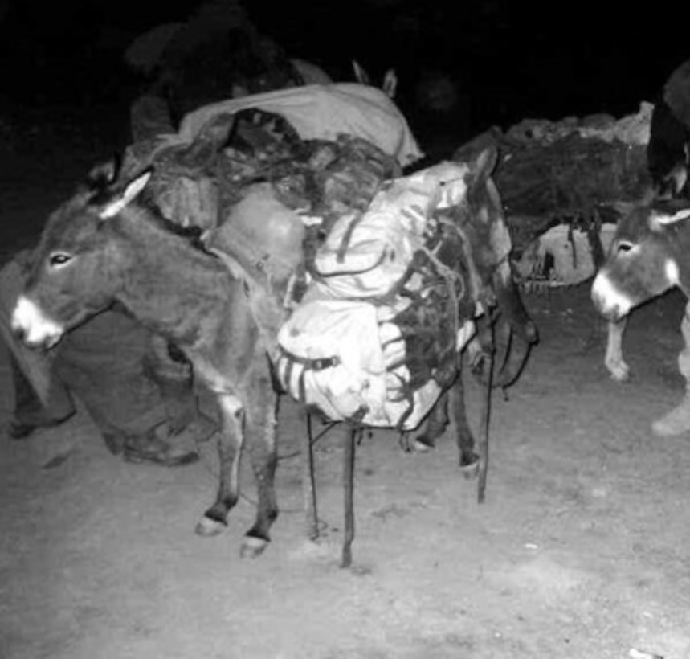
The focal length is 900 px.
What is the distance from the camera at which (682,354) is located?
555 centimetres

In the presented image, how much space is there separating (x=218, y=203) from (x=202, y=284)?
22.6 inches

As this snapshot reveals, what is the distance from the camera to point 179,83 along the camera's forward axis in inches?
261

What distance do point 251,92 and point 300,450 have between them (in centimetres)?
276

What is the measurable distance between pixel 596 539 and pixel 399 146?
2465mm

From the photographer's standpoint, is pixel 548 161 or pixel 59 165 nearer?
pixel 548 161

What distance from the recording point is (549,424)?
5672 mm

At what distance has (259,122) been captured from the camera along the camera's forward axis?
16.1ft

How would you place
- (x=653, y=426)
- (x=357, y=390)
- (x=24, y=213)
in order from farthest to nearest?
(x=24, y=213), (x=653, y=426), (x=357, y=390)

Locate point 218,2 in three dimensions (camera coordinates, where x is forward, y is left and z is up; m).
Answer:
(7.03, 0.99, 2.57)

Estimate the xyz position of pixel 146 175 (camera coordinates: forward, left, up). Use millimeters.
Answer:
(3945, 874, 677)

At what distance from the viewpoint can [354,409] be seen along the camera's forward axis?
3.80 m

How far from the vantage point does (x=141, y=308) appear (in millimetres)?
4223

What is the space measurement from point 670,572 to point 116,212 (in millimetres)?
3022

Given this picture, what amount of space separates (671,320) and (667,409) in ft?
5.75

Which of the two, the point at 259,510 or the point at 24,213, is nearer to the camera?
the point at 259,510

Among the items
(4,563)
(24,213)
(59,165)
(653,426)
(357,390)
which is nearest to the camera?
(357,390)

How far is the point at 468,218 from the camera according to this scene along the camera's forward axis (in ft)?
14.7

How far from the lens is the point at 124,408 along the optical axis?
5305 millimetres

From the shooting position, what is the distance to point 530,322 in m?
5.04

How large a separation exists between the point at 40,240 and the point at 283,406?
2.42 metres

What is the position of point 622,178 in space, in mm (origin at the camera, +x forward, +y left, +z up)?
(6121, -1893, 1034)
